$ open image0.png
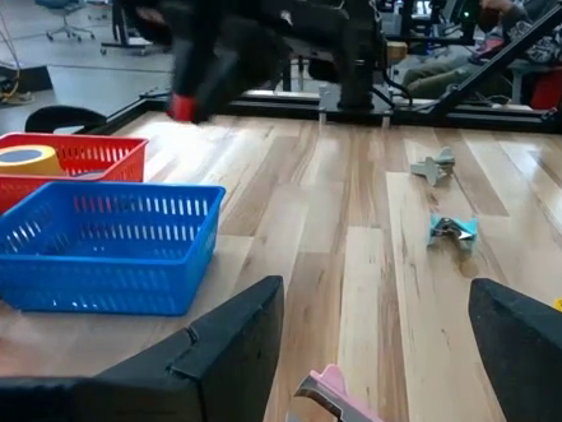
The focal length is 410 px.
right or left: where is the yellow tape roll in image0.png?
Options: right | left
left
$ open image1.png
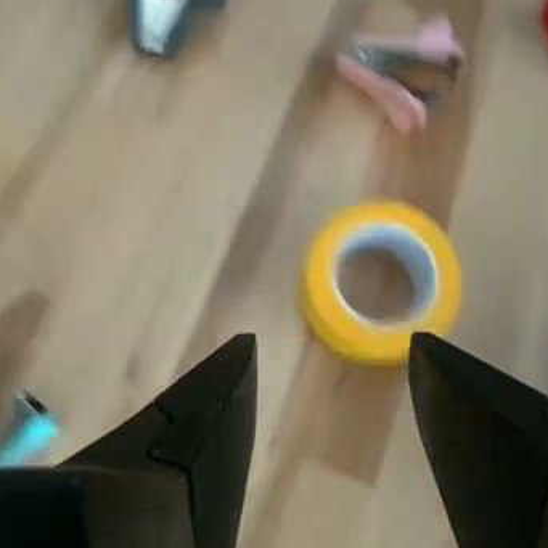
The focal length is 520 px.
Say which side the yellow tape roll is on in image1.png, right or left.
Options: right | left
right
